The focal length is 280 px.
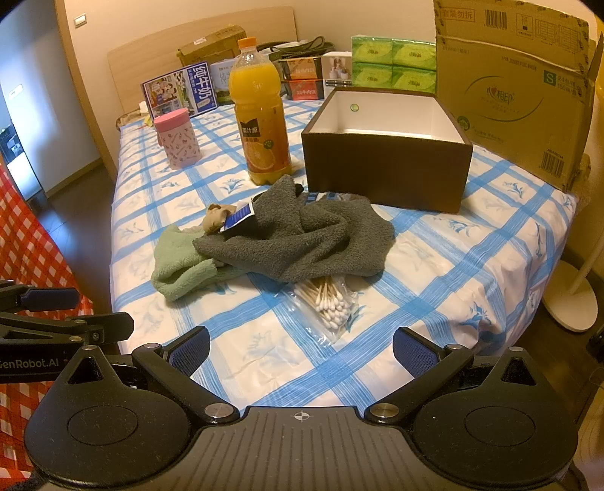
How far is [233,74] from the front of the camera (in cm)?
38.5

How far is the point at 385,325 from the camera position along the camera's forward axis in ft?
0.892

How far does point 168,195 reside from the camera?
1.737 ft

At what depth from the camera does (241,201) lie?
47.5 centimetres

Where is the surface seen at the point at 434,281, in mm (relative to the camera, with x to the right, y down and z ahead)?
(156, 25, 307)

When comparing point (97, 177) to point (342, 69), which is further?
point (97, 177)

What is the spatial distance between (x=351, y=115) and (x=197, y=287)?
0.553 meters

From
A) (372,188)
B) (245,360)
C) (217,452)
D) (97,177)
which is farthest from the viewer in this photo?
(97,177)

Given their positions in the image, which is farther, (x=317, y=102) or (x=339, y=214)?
(x=317, y=102)

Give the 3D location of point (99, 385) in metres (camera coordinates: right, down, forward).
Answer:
(-0.057, 0.036, 0.059)

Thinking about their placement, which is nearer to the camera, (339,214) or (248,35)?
(339,214)

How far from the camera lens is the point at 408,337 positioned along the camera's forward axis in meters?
0.127

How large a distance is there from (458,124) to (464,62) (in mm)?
265

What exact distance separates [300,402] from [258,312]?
0.115 metres

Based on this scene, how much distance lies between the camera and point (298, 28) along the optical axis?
62.02 inches

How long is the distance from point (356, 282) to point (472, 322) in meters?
0.143

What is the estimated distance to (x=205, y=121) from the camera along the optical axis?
0.900 m

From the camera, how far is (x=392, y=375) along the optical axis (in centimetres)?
23.7

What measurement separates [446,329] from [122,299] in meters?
0.414

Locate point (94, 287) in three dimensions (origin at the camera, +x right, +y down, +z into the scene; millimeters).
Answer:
(-1091, 145, 1192)

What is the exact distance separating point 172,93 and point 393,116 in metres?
0.841

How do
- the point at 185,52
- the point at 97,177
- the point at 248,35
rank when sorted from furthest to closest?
the point at 97,177
the point at 248,35
the point at 185,52

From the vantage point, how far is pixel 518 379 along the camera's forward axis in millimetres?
67
